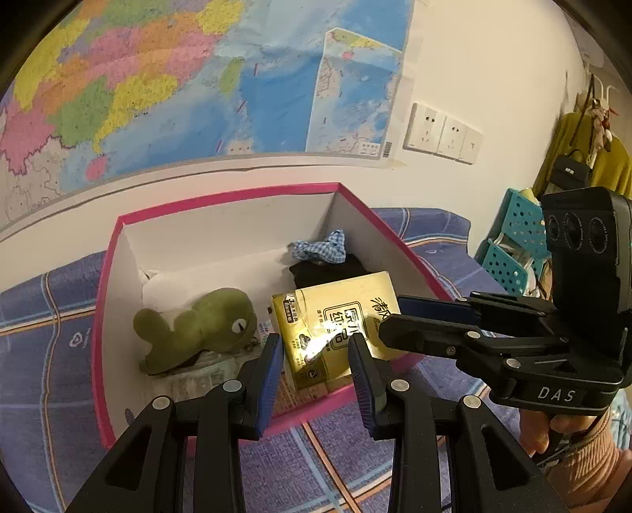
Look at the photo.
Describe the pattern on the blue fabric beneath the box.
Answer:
stripes
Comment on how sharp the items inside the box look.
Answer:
They look fairly sharp and easy to make out.
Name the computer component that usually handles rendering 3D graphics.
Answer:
the GPU (graphics card)
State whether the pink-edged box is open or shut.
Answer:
open
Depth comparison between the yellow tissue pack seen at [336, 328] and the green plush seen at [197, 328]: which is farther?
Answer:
The green plush
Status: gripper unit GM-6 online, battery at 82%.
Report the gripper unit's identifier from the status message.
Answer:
GM-6
